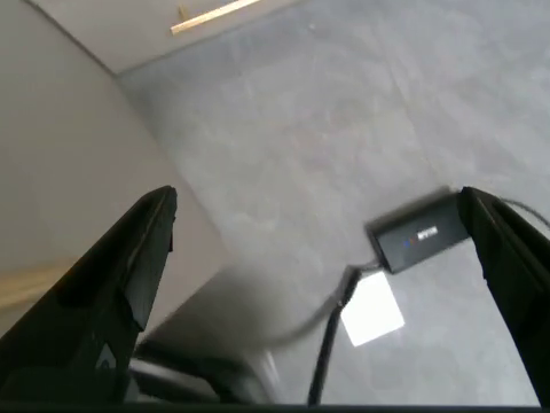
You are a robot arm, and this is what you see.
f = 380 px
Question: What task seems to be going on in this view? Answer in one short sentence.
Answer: No clear task is under way; the open gripper is just pointed toward a grey surface.

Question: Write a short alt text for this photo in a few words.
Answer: Dark box with cables on grey surface

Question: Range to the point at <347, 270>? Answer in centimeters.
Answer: 79.9 centimetres.

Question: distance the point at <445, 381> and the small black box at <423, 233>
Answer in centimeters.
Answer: 32.7 centimetres.

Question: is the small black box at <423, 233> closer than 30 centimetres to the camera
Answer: No.

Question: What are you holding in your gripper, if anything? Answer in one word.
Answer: Nothing

